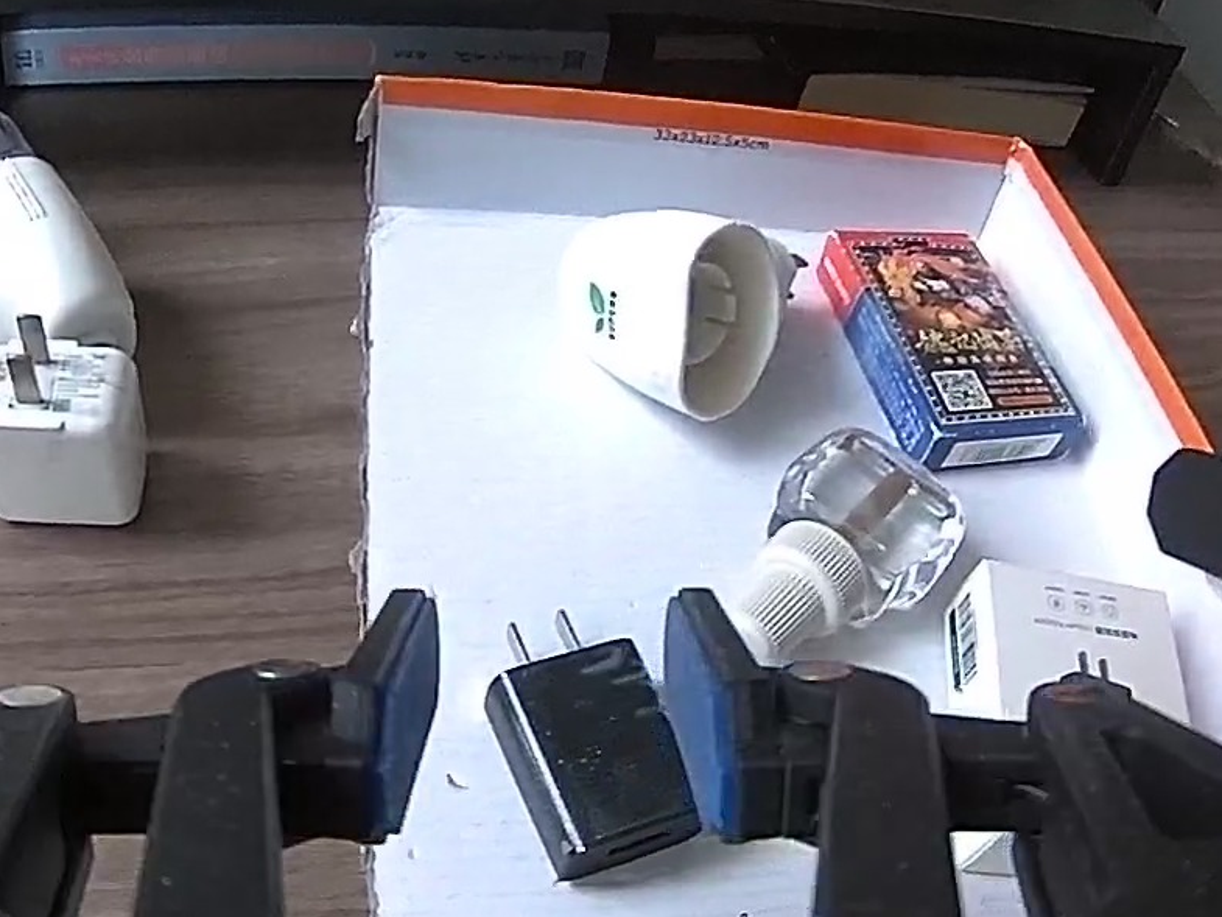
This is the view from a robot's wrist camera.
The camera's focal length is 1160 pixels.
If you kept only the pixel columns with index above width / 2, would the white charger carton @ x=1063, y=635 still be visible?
yes
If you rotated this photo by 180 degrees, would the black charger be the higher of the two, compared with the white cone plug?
yes
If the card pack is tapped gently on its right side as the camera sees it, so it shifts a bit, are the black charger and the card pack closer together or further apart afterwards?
closer together
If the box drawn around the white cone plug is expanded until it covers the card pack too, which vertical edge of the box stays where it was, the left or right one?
left
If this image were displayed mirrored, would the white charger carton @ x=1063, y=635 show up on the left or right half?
left
